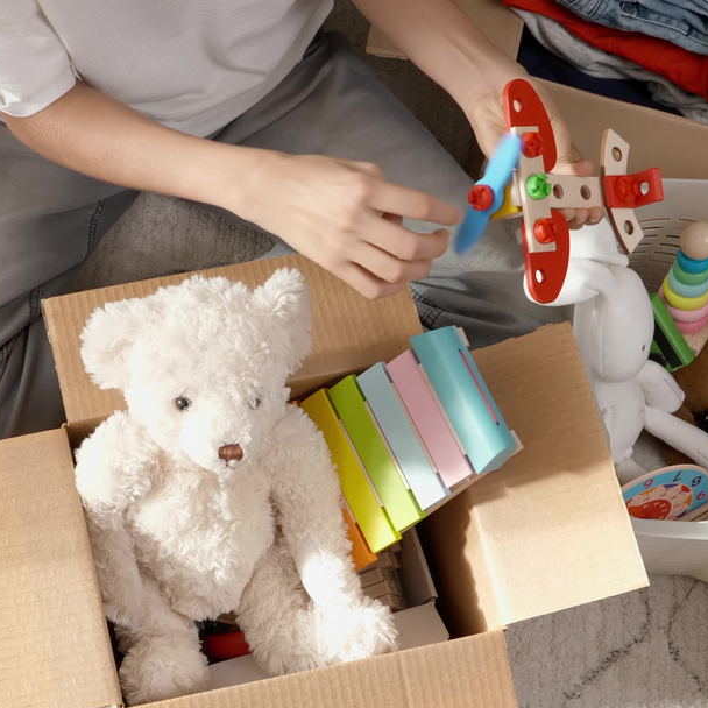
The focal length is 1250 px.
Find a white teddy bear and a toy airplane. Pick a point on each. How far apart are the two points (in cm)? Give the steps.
White teddy bear: at (217, 488), depth ≈ 97.2 cm
Toy airplane: at (552, 191), depth ≈ 86.6 cm
Gap across the image ≈ 31.3 cm
Depth gap = 97.2 − 86.6 = 10.6 cm
Straight-line distance = √(gap across the image² + depth gap²) = √(31.3² + 10.6²) = 33.0 cm
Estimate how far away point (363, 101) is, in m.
1.203
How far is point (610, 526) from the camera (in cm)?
92.6
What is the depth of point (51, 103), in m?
0.997
